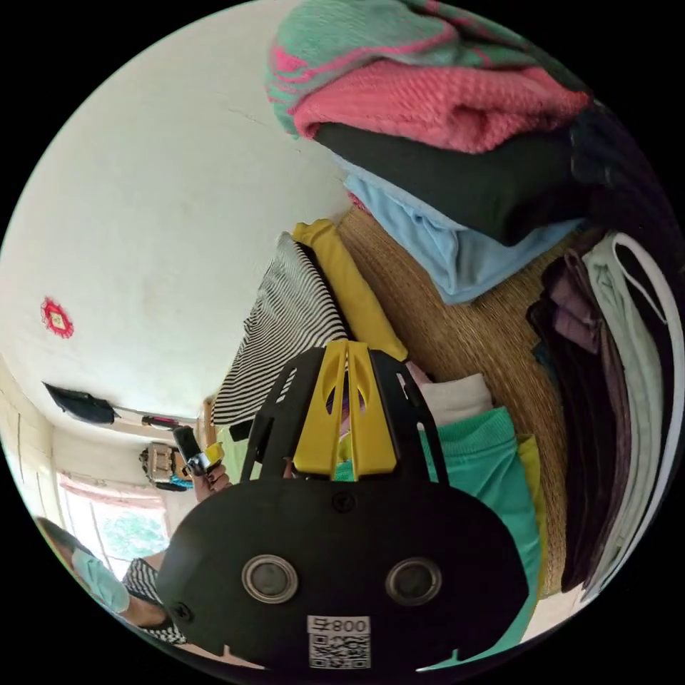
Measured in 3D, the distance from point (237, 302) to point (231, 354) is 394 millimeters.
From the lens, point (167, 360) is about 908 millimeters away.
The range from the camera to point (222, 314) is 860 millimeters.
From the camera's viewpoint, the closer of point (231, 354) and point (365, 322) is point (365, 322).
The estimated depth of point (220, 310) from the camera is 837 millimeters.
